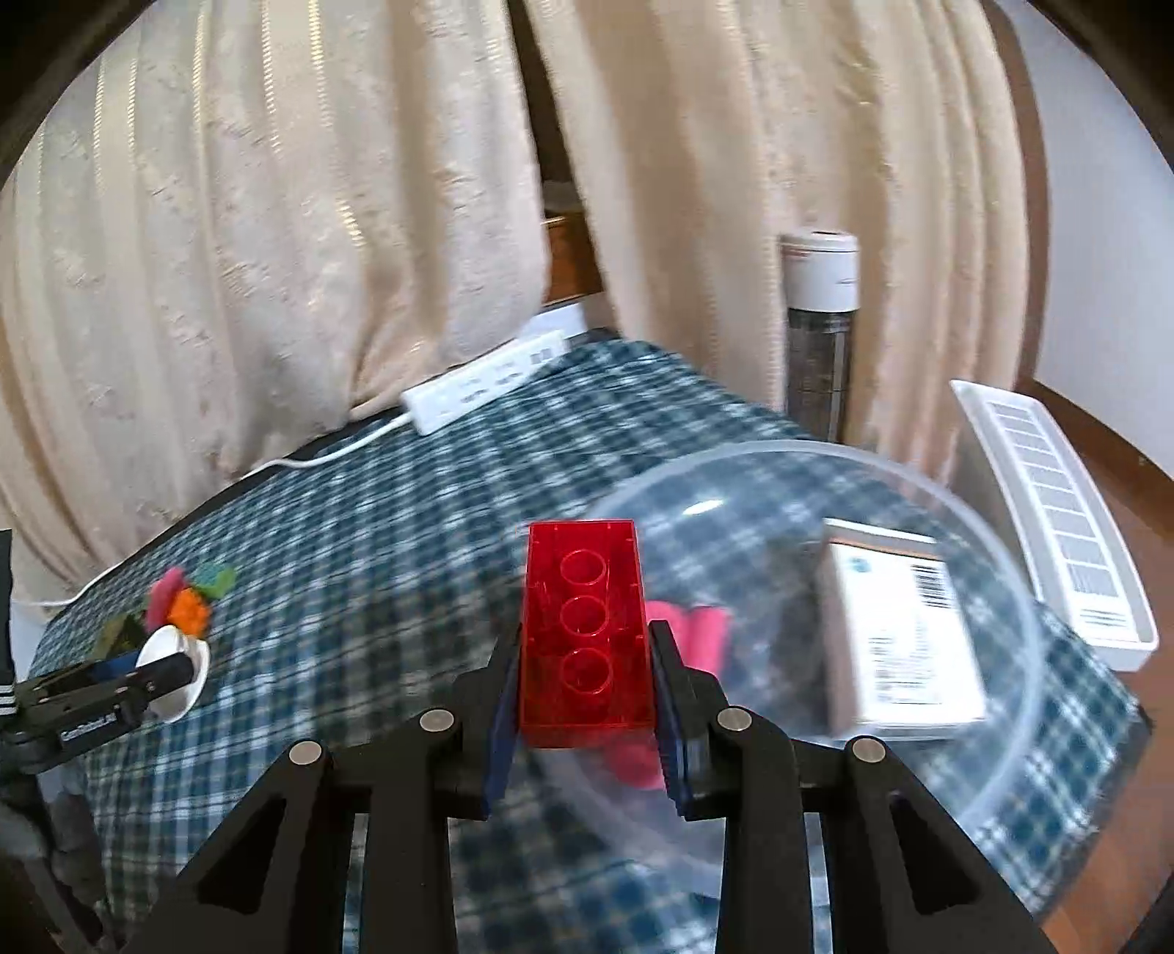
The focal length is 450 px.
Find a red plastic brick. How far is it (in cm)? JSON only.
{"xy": [585, 690], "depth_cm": 10.1}
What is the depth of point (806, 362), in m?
0.53
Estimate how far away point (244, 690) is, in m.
0.22
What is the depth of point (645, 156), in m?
0.40
